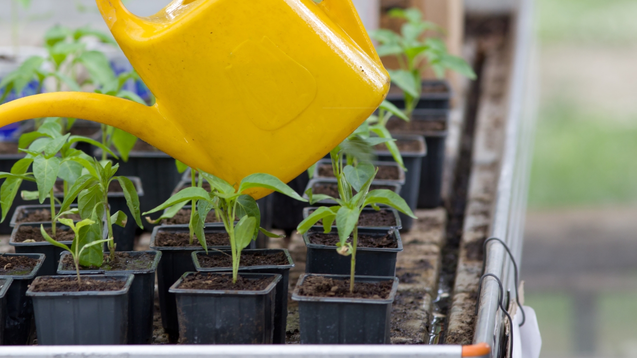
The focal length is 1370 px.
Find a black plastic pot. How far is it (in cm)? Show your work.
Position in the image: (174, 272)
Edges: (171, 341), (186, 224)
Apparent size = √((186 − 171)² + (341 − 224)²) = 118 px
Physical size ≈ 7.9 cm
Depth = focal length × physical size / apparent size = 1370 × 7.9 / 118 = 91.7 cm
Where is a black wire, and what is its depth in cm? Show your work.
Position in the image: (513, 269)
Edges: (490, 237), (524, 324)
Apparent size = √((524 − 490)² + (324 − 237)²) = 93 px
Physical size ≈ 6.5 cm
Depth = focal length × physical size / apparent size = 1370 × 6.5 / 93 = 95.8 cm
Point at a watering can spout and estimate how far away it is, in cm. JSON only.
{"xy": [46, 105], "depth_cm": 87.2}
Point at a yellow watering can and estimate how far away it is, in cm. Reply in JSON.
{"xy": [219, 64], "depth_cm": 85.9}
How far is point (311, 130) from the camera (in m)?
0.877
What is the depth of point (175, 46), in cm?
85.8
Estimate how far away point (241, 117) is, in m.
0.872
